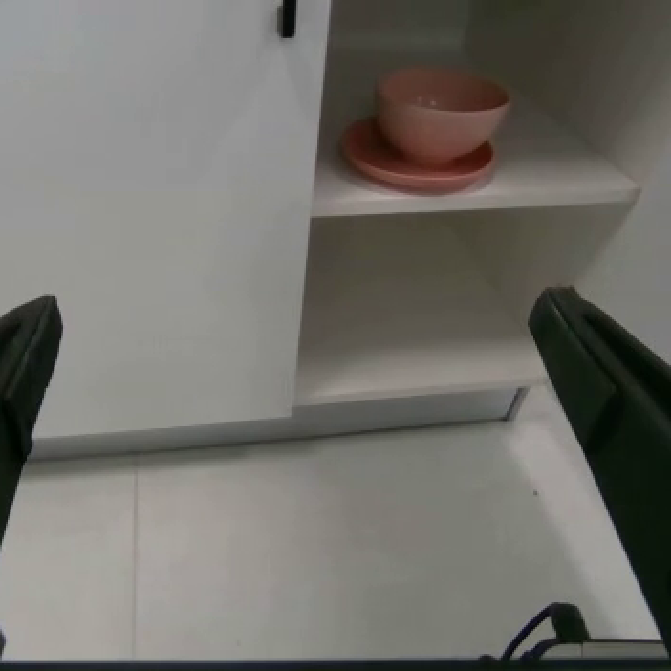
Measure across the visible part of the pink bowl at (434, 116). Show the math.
Physical span: about 13.1 cm
Endpoints: (377, 116), (503, 116)
Apparent span = 503 - 377 = 126 px
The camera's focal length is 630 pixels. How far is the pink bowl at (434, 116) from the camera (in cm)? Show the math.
Depth = focal length * physical span / apparent span = 630 * 13.1 / 126 = 65.5 cm
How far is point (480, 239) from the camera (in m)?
1.006
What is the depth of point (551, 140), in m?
0.763
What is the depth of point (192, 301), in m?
0.670
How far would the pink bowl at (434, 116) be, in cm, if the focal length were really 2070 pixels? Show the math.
Depth = focal length * physical span / apparent span = 2070 * 13.1 / 126 = 215.2 cm
